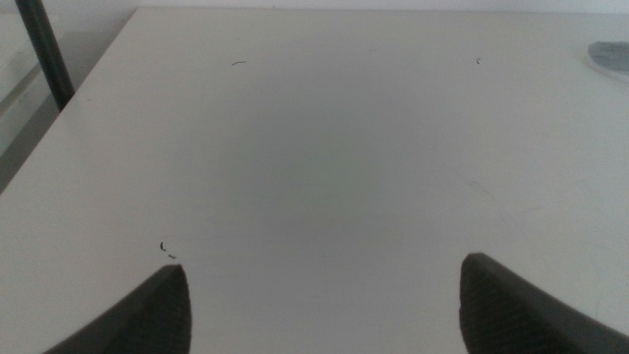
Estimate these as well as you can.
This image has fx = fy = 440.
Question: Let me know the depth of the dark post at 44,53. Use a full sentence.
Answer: The dark post at 44,53 has a depth from the camera of 377 mm.

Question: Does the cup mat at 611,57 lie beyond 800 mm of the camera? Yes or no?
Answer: no

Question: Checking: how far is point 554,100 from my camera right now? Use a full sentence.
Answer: Along the camera's viewing axis, point 554,100 is 414 mm out.

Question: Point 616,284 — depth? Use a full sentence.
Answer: Looking through the camera, point 616,284 is about 258 mm away.

